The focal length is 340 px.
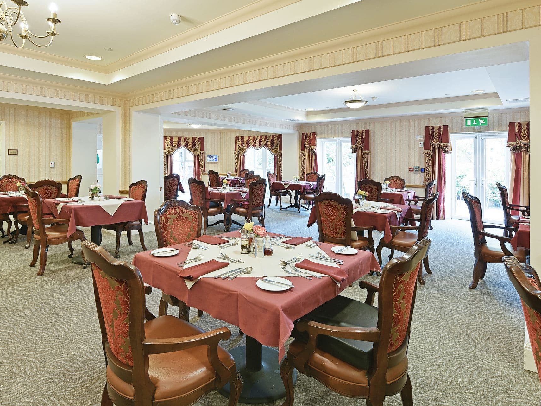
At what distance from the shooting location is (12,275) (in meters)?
4.08

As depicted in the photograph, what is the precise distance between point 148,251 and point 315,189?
7.82 m

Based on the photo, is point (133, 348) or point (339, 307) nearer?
point (133, 348)

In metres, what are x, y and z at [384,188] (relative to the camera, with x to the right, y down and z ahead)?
(2.59, -0.32, 7.93)

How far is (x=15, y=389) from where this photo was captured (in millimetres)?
2065

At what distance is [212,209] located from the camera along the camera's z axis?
7.01 meters

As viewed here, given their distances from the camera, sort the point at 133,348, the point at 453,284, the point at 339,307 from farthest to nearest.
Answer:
the point at 453,284 → the point at 339,307 → the point at 133,348

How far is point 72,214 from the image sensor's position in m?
4.35

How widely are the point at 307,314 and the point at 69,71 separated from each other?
224 inches

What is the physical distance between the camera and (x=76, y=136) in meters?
9.12

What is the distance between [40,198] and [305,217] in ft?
21.1

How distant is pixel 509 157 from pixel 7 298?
33.2ft

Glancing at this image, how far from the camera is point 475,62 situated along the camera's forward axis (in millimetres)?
3392

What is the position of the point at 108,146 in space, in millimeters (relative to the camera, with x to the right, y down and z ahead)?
(-3373, -1173, 6987)

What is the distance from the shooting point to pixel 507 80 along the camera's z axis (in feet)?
17.2

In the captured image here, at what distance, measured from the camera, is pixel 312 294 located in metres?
1.78

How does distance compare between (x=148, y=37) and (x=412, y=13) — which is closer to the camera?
(x=412, y=13)

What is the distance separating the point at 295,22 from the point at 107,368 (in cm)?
328

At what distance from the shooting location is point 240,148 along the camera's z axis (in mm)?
13876

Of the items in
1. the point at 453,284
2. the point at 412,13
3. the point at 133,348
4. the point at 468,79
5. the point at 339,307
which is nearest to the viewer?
the point at 133,348

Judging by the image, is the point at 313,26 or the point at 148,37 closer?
the point at 313,26

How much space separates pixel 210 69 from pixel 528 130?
752 cm

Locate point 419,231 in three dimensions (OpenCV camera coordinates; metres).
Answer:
(1.87, 0.36, 4.38)
